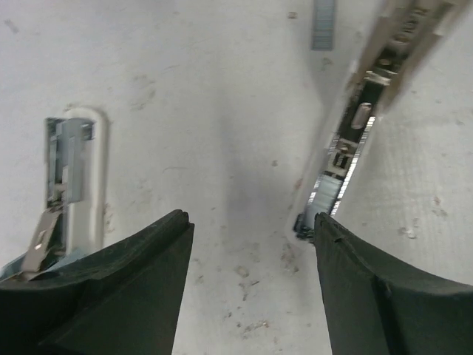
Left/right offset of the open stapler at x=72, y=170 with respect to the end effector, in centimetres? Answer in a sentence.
Relative to the jaws, the side-to-side position of the open stapler at x=72, y=170 is 11.7 centimetres to the left.
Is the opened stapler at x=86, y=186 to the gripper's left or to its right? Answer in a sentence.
Compared with the jaws, the opened stapler at x=86, y=186 is off to the left.
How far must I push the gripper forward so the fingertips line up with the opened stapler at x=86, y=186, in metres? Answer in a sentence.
The approach depth from the fingertips to the opened stapler at x=86, y=186 is about 0.053 metres.
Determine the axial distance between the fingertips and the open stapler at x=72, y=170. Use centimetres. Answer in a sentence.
Projected onto the approach axis, the distance from the fingertips to the open stapler at x=72, y=170 comes to 5.2 centimetres.
